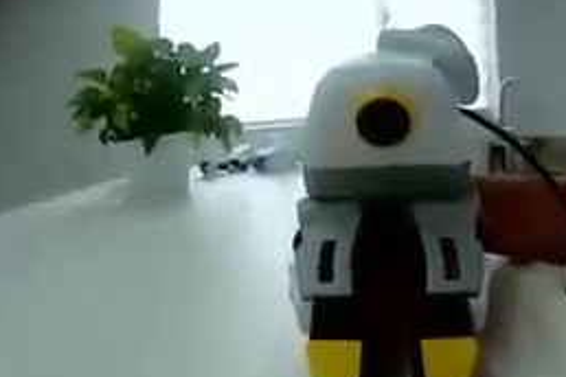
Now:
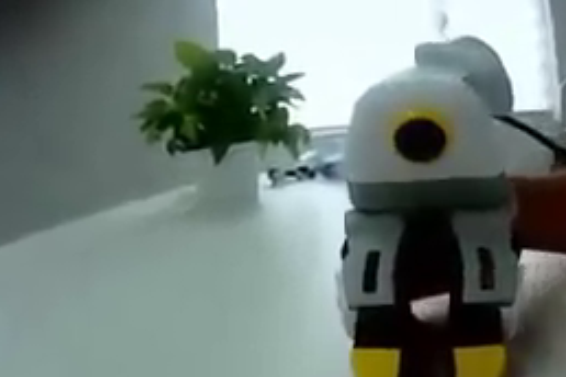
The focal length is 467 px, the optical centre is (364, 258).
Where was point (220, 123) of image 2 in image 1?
[152, 113]
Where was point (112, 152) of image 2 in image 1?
[50, 142]
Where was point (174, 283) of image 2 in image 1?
[98, 274]
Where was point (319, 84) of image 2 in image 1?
[255, 76]
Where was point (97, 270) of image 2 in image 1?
[24, 261]
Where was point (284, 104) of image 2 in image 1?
[217, 94]
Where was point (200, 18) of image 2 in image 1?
[143, 7]
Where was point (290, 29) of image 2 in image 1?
[233, 21]
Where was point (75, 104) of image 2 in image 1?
[16, 92]
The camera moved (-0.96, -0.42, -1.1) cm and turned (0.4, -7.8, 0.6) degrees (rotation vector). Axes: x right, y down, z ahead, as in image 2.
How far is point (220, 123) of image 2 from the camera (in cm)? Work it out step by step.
Match in image 1: (152, 113)
Lens distortion: too large to triangulate
Depth ≈ 86.4 cm
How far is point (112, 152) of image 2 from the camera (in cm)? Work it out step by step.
Match in image 1: (50, 142)
Lens distortion: too large to triangulate
Depth ≈ 249.2 cm
